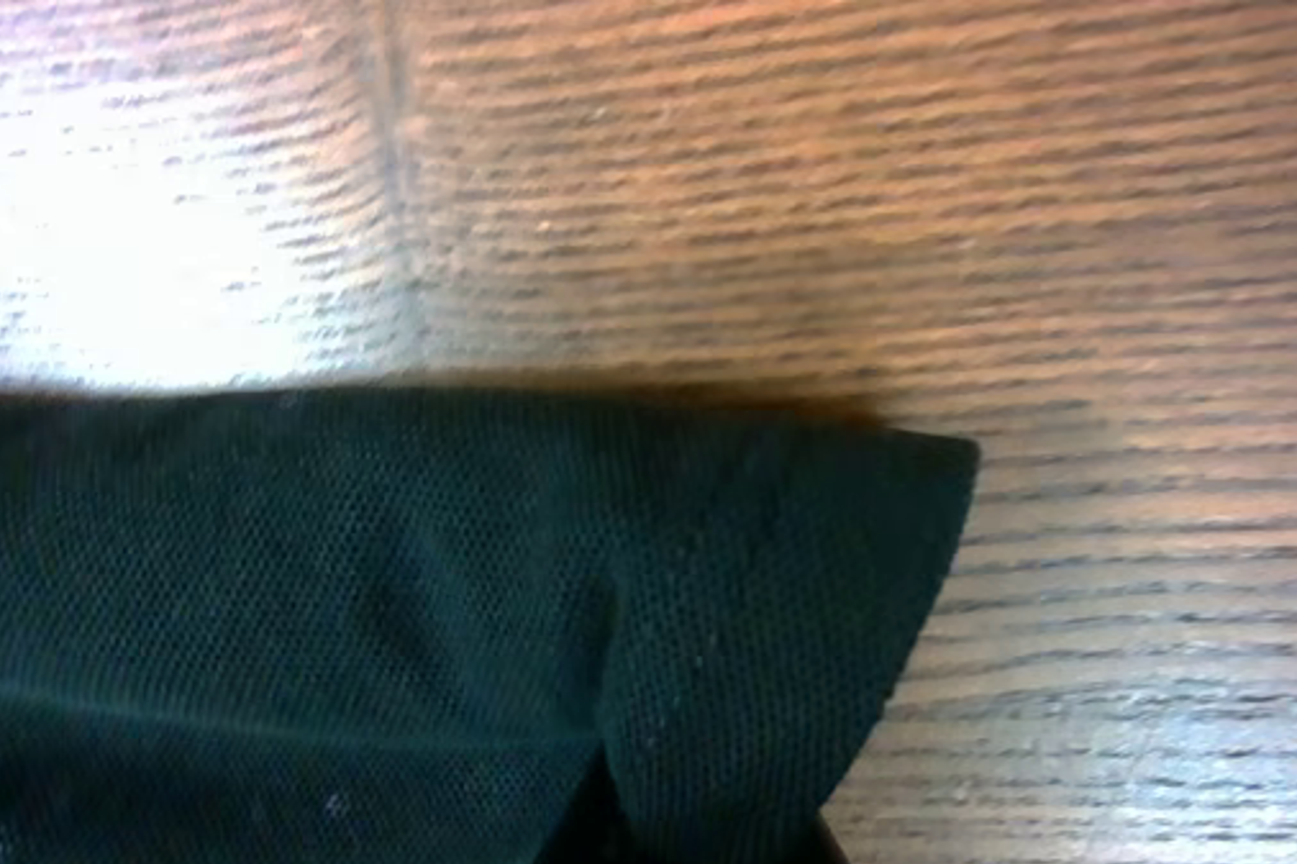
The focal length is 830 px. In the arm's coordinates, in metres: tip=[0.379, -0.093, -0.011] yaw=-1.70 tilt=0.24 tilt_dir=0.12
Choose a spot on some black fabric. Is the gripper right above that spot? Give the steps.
Black fabric: at (298, 624)
Spot straight below the gripper: (705, 745)
Offset right in the picture: about -0.047 m
Offset up in the picture: about 0.014 m
Picture right, in the arm's axes = (cos(yaw), sin(yaw)) = (cos(-1.70), sin(-1.70)) = (-0.129, -0.992)
Picture up, in the arm's axes = (-sin(yaw), cos(yaw)) = (0.992, -0.129)
Move = offset right * picture right + offset up * picture up = -0.047 * (-0.129, -0.992) + 0.014 * (0.992, -0.129) = (0.020, 0.045) m
Target = tip + move = (0.379, -0.093) + (0.020, 0.045) = (0.399, -0.048) m
Length of the move = sqrt(0.020^2 + 0.045^2) = 0.049 m
Lined up (within 0.02 m)? 0.049 >= 0.02, so no
